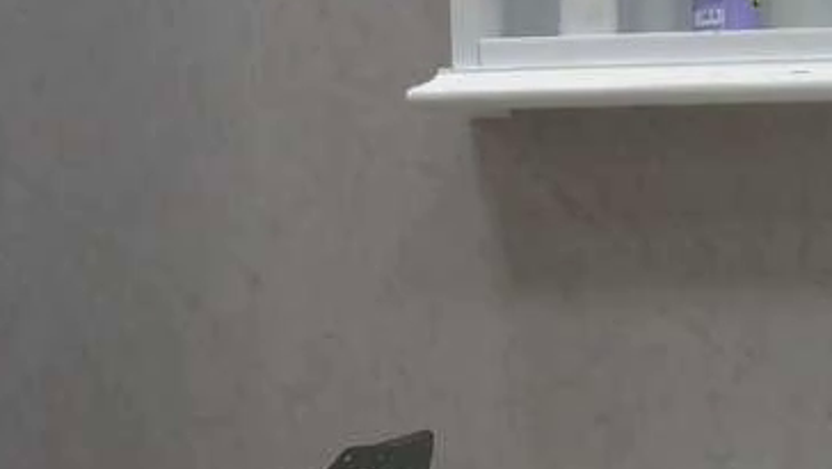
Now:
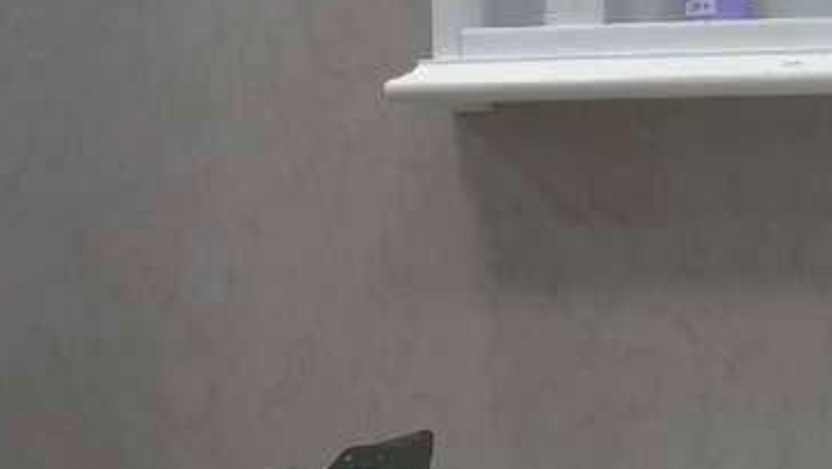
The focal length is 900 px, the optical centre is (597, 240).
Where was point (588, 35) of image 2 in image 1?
[602, 44]
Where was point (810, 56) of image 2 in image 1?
[816, 64]
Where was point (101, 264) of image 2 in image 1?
[128, 265]
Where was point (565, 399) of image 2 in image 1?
[578, 396]
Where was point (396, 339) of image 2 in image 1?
[414, 339]
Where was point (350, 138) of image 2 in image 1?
[370, 143]
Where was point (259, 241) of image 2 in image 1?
[281, 243]
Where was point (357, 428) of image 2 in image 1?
[366, 428]
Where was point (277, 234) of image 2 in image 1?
[299, 236]
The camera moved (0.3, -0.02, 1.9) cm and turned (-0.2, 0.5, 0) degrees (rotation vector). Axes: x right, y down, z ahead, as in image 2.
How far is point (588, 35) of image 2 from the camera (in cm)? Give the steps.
Same point in image 1: (602, 44)
Lens distortion: small
Without the rotation = (602, 44) rotated by (0.2, -0.5, 0) degrees = (594, 41)
Shift in x = 594 − 588 = 6 px, too small to triangulate
Depth by eye ≈ 51.8 cm
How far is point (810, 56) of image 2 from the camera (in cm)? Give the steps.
Same point in image 1: (816, 64)
Lens distortion: small
Without the rotation = (816, 64) rotated by (0.2, -0.5, 0) degrees = (808, 61)
Shift in y = 61 − 56 = 5 px, too small to triangulate
Depth by eye ≈ 49.5 cm
